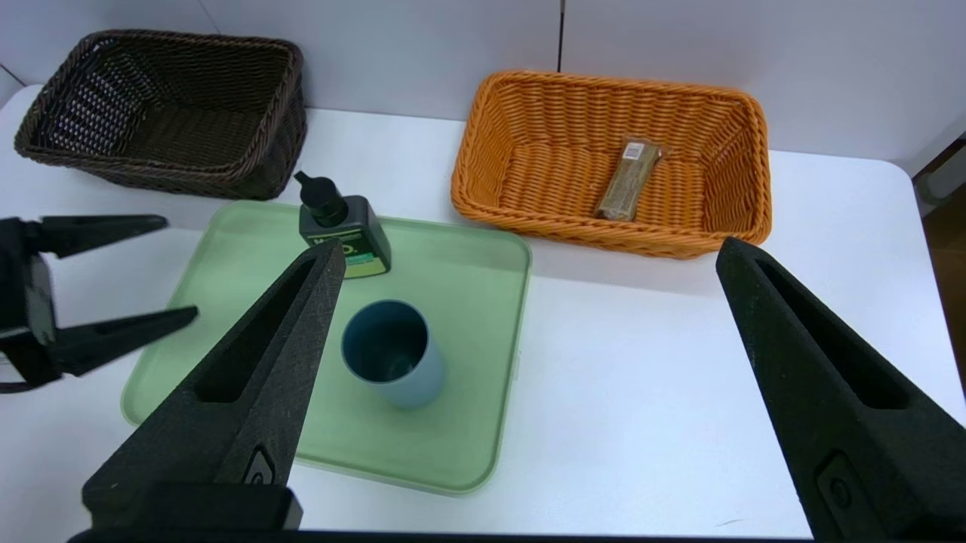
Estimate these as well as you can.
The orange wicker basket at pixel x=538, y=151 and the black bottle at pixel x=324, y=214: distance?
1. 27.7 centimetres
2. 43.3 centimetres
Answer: 1
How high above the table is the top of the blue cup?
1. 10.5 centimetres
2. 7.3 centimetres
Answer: 1
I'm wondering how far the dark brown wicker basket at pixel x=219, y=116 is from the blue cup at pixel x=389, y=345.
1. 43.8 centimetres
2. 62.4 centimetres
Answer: 1
